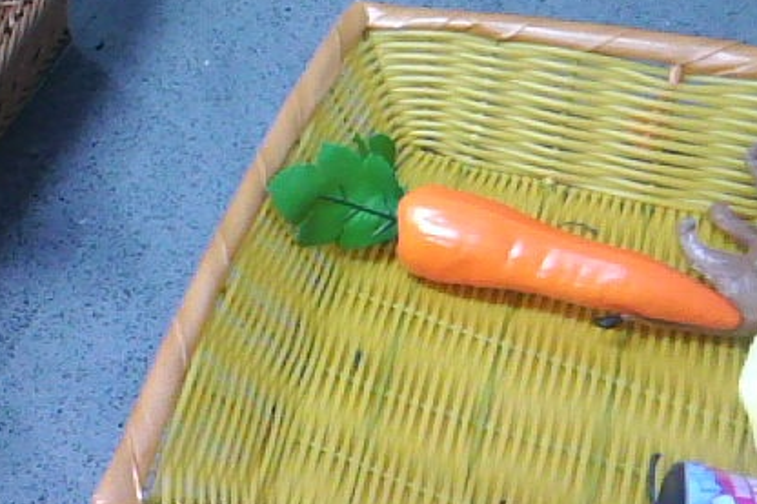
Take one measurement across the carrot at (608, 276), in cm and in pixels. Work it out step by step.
Real size ≈ 13.7 cm
Edges: (397, 223), (736, 308)
Size in pixels = √((736 - 397)² + (308 - 223)²) = 349 px
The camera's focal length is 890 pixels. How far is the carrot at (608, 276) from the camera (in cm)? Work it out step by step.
Depth = focal length · real size / size in pixels = 890 · 13.7 / 349 = 34.9 cm
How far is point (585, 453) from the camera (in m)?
0.35
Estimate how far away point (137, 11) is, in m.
0.56
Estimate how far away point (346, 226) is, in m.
0.40
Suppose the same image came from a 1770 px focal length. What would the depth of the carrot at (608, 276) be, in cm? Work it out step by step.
Depth = focal length · real size / size in pixels = 1770 · 13.7 / 349 = 69.5 cm
